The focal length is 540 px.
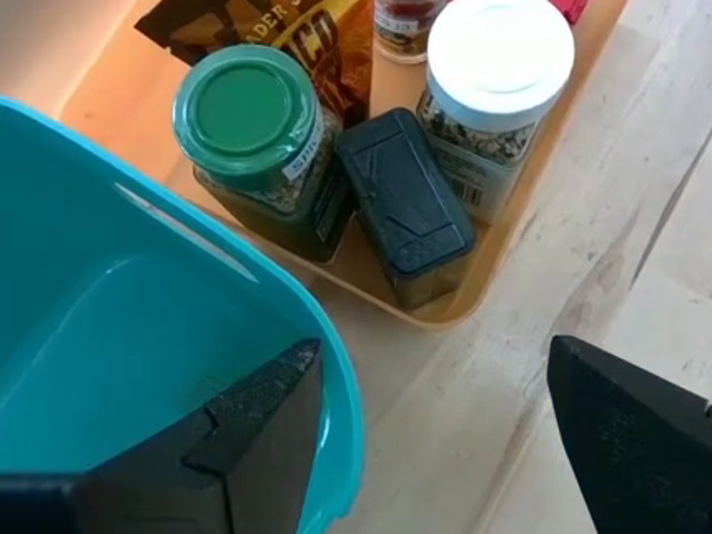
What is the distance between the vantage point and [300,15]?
194 millimetres

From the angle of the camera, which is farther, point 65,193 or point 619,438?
point 65,193

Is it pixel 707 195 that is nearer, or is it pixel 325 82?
pixel 325 82

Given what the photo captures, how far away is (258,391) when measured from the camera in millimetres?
81

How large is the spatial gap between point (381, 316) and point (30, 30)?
0.223 meters

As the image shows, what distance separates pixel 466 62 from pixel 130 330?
0.200m

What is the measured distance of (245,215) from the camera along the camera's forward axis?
7.62 inches

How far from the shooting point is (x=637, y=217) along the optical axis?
0.253 m

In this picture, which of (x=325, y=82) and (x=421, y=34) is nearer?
(x=325, y=82)

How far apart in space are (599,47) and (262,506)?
0.278 meters

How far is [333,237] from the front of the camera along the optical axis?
0.762ft

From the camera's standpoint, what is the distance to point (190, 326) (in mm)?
263

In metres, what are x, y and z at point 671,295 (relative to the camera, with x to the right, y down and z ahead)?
(0.148, 0.013, 0.244)

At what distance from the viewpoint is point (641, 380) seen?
8.1 cm

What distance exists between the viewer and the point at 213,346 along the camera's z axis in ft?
0.853

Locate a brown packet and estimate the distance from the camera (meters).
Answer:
(286, 27), 0.194 meters

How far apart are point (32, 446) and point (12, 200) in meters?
0.121

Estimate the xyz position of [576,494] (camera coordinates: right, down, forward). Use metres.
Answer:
(0.097, 0.100, 0.231)
